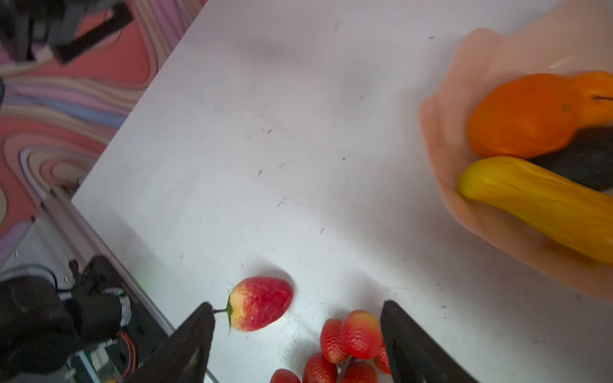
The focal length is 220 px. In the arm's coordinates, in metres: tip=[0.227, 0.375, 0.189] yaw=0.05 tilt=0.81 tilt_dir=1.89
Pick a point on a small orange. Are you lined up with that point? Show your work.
Small orange: pixel (524, 121)
Spot straight below the gripper: (332, 280)
Error right in the picture: about 0.182 m
Error up in the picture: about 0.130 m
Picture right, in the arm's axes = (cos(yaw), sin(yaw)) = (cos(0.05), sin(0.05)) = (0.999, 0.050)
Picture up, in the arm's axes = (-sin(yaw), cos(yaw)) = (-0.050, 0.999)
Move = error right * picture right + error up * picture up = 0.182 * (0.999, 0.050) + 0.130 * (-0.050, 0.999) = (0.175, 0.139) m
New position = tip + move = (0.227, 0.375) + (0.175, 0.139) = (0.402, 0.514) m
Distance to move = sqrt(0.175^2 + 0.139^2) = 0.223 m
Lined up (within 0.02 m)? 0.223 >= 0.02, so no
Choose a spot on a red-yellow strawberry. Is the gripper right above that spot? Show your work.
Red-yellow strawberry: pixel (360, 330)
Spot straight below the gripper: (332, 280)
Error right in the picture: about 0.028 m
Error up in the picture: about -0.035 m
Picture right, in the arm's axes = (cos(yaw), sin(yaw)) = (cos(0.05), sin(0.05)) = (0.999, 0.050)
Picture up, in the arm's axes = (-sin(yaw), cos(yaw)) = (-0.050, 0.999)
Move = error right * picture right + error up * picture up = 0.028 * (0.999, 0.050) + (-0.035) * (-0.050, 0.999) = (0.030, -0.034) m
New position = tip + move = (0.227, 0.375) + (0.030, -0.034) = (0.257, 0.341) m
Distance to move = sqrt(0.030^2 + (-0.034)^2) = 0.045 m
Lined up (within 0.02 m)? 0.045 >= 0.02, so no
